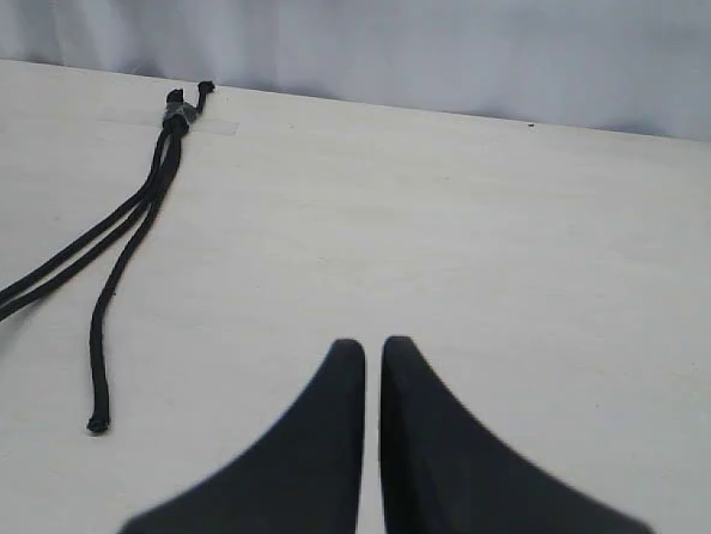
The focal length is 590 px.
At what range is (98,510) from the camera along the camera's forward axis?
11.00 inches

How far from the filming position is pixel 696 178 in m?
0.61

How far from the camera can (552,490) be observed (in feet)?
0.21

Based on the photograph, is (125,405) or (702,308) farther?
(702,308)

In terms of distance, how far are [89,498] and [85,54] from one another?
594 millimetres

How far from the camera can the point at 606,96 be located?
674 mm

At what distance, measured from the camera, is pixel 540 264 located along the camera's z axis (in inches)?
18.24

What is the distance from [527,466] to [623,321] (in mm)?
383

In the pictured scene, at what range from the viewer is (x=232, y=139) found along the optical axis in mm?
594

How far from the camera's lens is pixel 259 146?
0.59m

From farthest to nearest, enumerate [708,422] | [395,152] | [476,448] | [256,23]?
1. [256,23]
2. [395,152]
3. [708,422]
4. [476,448]

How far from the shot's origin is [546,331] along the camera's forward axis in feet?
1.32

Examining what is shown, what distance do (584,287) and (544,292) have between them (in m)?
0.04

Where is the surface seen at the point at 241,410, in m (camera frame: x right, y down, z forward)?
(-0.063, 0.079, 0.330)

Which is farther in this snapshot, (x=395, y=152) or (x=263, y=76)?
(x=263, y=76)

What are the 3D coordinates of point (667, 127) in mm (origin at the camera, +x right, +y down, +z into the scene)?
(364, -163, 690)

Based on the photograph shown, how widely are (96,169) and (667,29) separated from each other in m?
0.59

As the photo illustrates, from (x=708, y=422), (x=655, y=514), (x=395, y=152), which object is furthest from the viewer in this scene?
(x=395, y=152)

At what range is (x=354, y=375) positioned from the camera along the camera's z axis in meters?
0.10

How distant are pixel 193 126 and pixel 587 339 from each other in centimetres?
43.1

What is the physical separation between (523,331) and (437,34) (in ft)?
1.29

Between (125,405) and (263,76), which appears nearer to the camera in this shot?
(125,405)

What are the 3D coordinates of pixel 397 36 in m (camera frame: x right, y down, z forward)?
(0.048, -0.260, 0.657)
